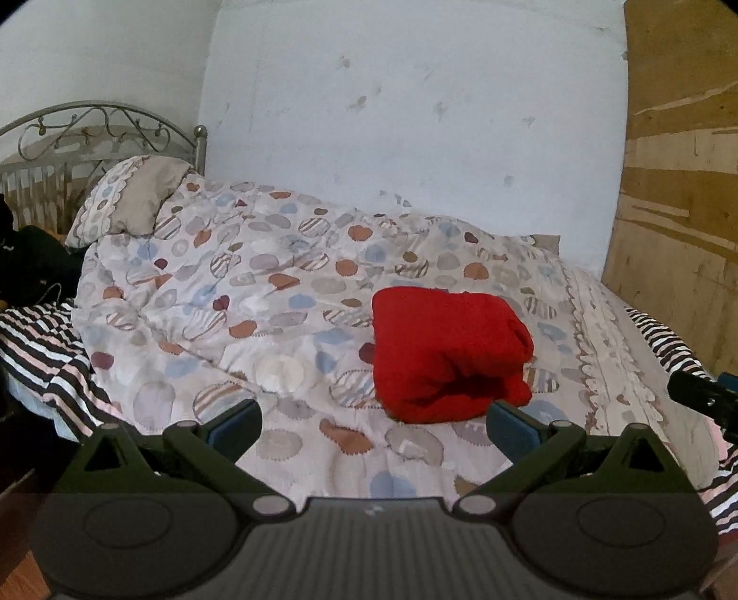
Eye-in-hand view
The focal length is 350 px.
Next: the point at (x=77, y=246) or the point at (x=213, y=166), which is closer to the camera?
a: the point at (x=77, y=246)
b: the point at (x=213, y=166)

a

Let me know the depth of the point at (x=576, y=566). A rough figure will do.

3 cm

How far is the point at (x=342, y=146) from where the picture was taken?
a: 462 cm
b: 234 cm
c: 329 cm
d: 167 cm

d

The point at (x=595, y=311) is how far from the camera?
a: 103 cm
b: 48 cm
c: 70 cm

c

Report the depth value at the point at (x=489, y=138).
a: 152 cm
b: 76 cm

a

